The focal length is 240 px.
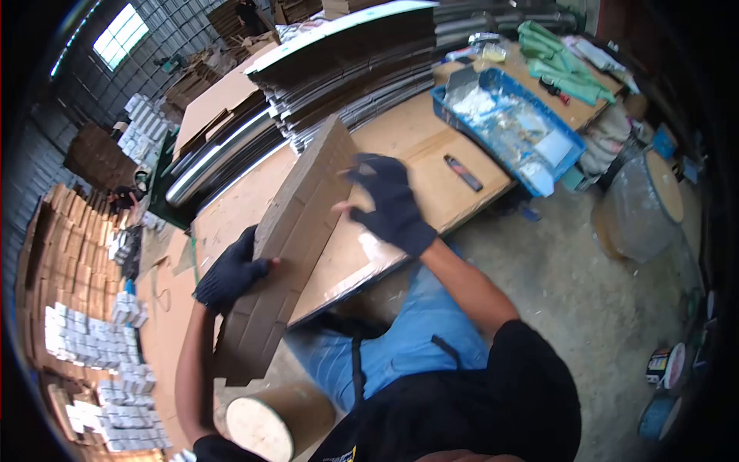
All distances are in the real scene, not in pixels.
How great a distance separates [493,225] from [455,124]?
90.8 centimetres

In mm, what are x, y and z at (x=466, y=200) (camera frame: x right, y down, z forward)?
(206, -71, 443)

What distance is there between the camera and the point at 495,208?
1.205m

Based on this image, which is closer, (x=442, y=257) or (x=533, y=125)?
(x=442, y=257)

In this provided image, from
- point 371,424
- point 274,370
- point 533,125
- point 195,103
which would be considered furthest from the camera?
point 274,370

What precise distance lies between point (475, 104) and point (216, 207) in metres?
0.831

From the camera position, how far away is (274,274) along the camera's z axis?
0.378 meters

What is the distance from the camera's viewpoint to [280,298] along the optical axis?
414 millimetres

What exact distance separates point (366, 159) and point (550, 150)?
43.1cm

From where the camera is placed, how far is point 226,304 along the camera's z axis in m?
0.317

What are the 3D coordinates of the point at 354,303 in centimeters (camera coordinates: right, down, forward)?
(-5.6, 36.4, 122.8)

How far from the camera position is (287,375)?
4.061ft

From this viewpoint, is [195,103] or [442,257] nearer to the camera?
[442,257]

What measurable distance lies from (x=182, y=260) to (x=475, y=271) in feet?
8.068

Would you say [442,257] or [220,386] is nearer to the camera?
[442,257]

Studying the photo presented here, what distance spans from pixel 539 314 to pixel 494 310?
96.0 cm

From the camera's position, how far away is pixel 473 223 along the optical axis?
122.2cm

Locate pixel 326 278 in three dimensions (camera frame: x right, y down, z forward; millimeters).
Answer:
(-77, 85, 465)

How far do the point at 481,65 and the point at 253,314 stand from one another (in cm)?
99.0

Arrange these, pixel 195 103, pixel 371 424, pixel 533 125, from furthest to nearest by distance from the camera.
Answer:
pixel 195 103 > pixel 533 125 > pixel 371 424

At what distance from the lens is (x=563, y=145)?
15.30 inches

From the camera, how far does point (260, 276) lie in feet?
1.122

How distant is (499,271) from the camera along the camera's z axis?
3.623 ft
